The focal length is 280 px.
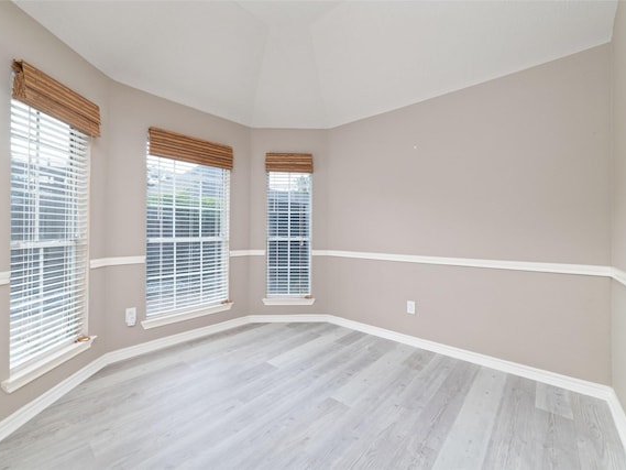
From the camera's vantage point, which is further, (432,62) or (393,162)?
(393,162)

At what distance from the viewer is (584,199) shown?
2.01m

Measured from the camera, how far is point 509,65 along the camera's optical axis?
2246mm

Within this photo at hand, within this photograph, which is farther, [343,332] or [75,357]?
[343,332]

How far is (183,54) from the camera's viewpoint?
2413 mm

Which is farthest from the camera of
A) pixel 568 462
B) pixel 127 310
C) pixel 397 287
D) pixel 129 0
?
pixel 397 287

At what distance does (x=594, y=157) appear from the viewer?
77.8 inches

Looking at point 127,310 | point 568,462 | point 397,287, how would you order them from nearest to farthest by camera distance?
point 568,462 → point 127,310 → point 397,287

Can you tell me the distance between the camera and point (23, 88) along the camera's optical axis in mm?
1549

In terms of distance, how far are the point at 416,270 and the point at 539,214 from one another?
1.08m

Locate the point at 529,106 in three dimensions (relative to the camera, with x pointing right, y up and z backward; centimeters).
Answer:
(169, 100, -220)

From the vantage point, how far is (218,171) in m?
3.12

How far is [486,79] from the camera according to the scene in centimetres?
238

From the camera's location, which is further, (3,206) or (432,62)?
(432,62)

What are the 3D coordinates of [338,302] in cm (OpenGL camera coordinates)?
(31, -82, -339)

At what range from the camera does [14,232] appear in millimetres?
1590

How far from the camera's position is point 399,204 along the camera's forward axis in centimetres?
290

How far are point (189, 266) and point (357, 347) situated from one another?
6.21 ft

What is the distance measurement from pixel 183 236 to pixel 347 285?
1.90 m

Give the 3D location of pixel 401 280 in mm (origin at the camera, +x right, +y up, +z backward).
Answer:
(913, -469, -2908)

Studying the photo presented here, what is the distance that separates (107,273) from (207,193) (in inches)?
47.4

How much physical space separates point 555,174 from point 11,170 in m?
3.57
